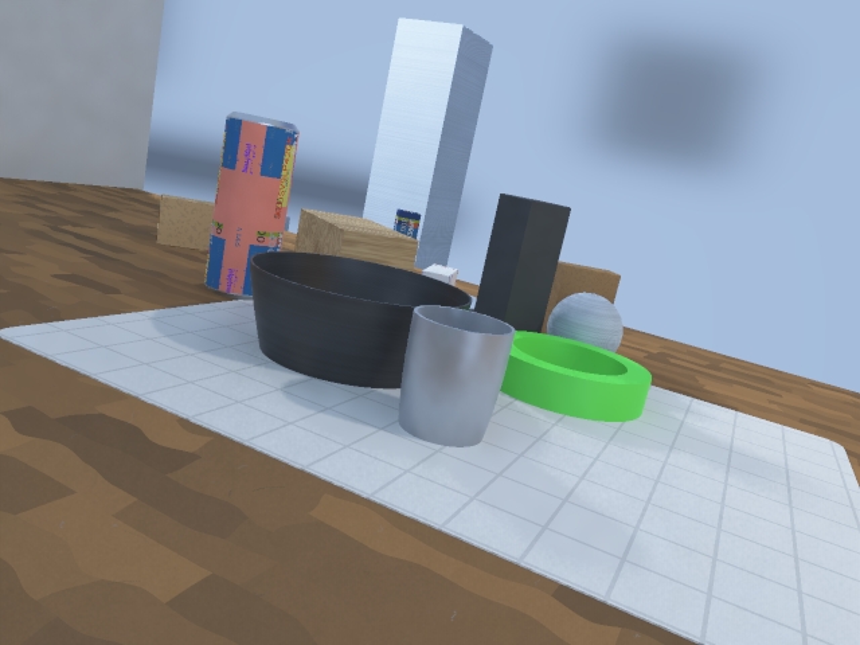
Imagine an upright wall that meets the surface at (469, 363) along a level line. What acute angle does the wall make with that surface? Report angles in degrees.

1

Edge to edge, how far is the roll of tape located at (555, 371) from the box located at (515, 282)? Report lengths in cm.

0.9

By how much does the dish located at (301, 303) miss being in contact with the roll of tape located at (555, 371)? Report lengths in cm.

2.6

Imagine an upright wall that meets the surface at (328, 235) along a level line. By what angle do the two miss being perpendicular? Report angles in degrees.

90

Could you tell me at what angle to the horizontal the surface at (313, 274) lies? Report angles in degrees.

77

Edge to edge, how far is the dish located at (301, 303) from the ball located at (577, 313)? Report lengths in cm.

9.9

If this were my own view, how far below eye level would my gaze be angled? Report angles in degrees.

12

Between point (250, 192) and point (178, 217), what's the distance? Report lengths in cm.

20.7

